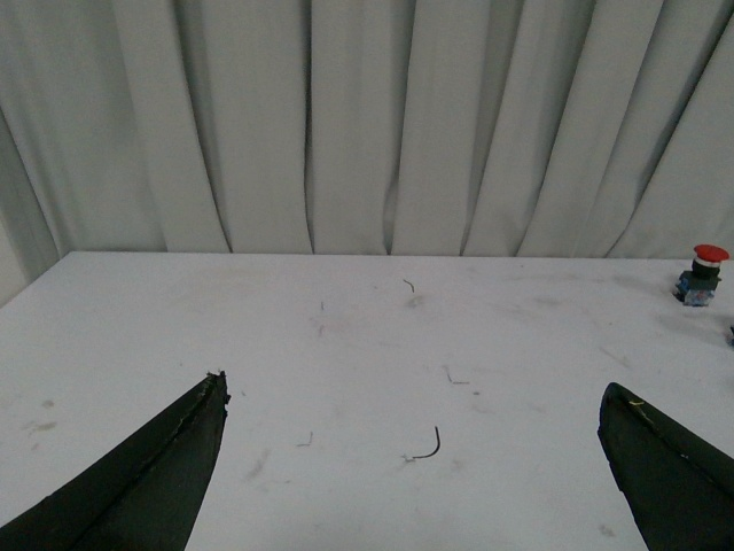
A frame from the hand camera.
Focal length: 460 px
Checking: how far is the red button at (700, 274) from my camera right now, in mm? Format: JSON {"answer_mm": 582}
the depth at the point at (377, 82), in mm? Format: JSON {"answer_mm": 548}
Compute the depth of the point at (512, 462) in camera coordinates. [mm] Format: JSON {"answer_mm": 388}
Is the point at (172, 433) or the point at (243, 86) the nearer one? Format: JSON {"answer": "point at (172, 433)"}
